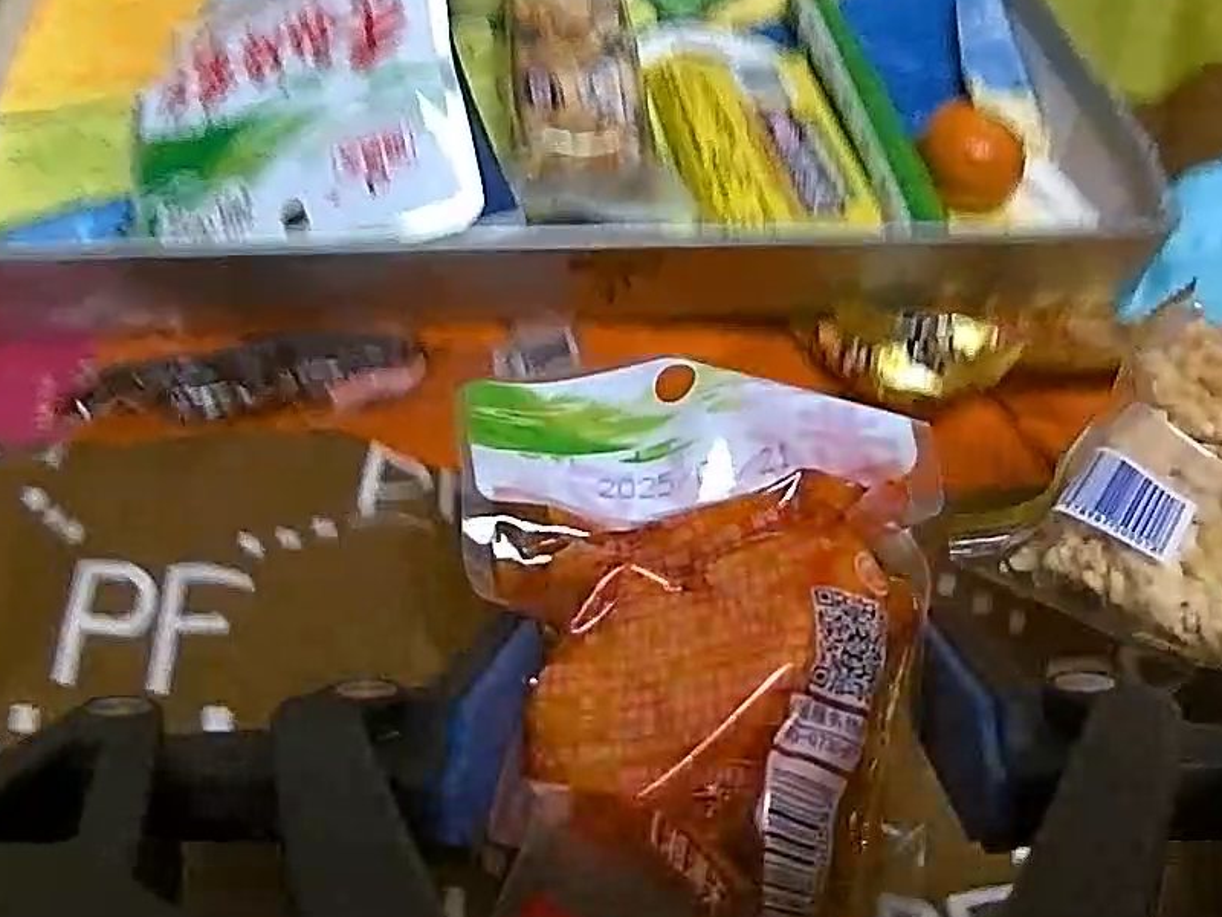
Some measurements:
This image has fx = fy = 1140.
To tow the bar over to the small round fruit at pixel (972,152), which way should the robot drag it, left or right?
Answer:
right
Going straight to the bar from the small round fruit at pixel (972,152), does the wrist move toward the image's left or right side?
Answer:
left
